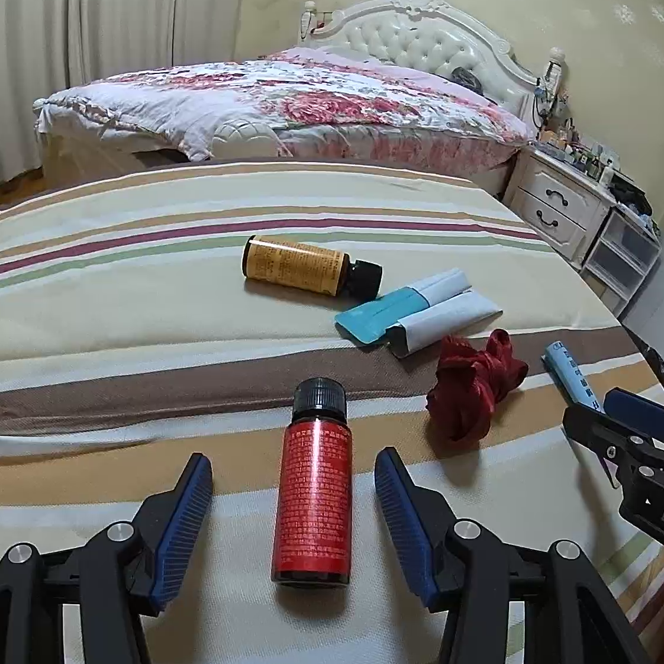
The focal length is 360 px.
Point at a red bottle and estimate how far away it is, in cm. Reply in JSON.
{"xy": [313, 494], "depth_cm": 10.1}
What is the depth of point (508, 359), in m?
0.143
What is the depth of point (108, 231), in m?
0.217
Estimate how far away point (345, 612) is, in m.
0.095
